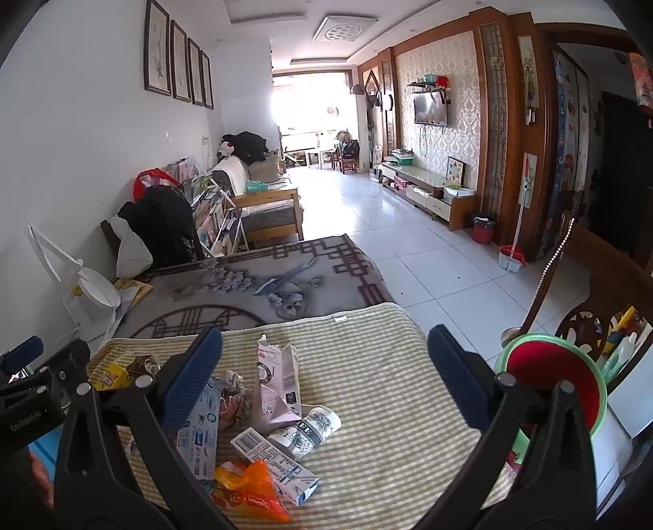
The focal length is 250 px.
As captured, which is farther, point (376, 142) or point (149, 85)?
point (376, 142)

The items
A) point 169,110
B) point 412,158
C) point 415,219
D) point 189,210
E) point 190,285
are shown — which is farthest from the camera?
point 412,158

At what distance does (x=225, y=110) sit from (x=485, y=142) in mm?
3293

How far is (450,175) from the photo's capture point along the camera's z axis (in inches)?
105.62

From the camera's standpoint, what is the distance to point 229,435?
0.281m

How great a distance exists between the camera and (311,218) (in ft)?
9.787

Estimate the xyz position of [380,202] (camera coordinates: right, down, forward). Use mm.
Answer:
(766, -732, 3340)

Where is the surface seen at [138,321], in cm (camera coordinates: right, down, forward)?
(-48.8, 17.3, 50.9)

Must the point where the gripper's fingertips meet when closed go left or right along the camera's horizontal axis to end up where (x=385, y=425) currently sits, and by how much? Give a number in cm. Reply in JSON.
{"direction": "right", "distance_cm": 8.5}

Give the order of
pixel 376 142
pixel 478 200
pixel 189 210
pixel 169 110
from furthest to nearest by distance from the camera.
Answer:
pixel 376 142
pixel 478 200
pixel 169 110
pixel 189 210

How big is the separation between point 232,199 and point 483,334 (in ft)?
6.908

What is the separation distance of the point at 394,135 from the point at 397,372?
417.7cm

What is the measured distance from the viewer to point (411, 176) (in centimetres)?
303.3

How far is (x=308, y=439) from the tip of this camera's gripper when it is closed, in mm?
229

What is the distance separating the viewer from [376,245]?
230.0 cm

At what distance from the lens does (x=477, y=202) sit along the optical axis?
7.517ft

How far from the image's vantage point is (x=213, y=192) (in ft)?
5.415

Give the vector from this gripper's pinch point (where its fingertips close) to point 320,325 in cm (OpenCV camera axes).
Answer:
(-0.9, 10.1, 35.2)

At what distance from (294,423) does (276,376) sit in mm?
88

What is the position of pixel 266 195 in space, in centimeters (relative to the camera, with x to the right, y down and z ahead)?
(-51.0, -52.0, 210.2)

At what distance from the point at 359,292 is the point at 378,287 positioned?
1.80 inches

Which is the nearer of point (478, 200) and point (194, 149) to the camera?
point (194, 149)

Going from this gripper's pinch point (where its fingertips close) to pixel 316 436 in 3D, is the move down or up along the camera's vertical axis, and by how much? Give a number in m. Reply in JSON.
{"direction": "down", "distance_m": 0.191}

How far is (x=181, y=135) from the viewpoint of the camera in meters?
1.575

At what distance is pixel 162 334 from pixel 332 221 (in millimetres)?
2499

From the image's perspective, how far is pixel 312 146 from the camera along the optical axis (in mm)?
5372

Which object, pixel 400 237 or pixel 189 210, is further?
pixel 400 237
